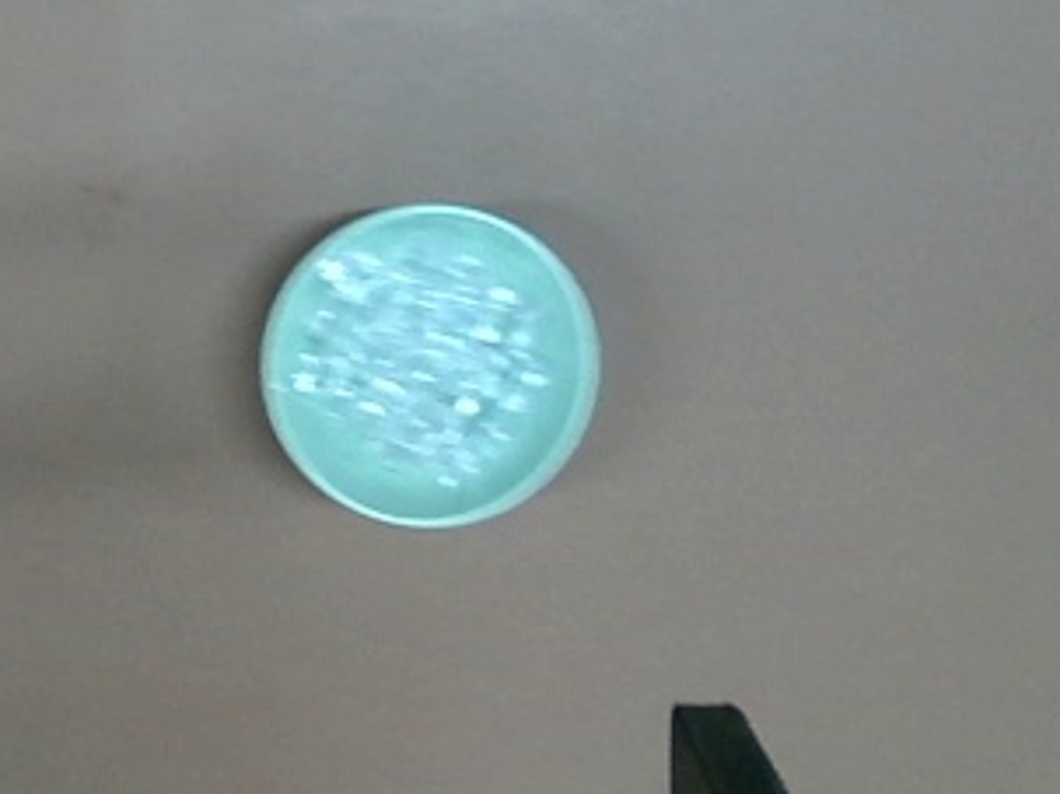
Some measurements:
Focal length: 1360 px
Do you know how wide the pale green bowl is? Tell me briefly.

About 5.5 inches across.

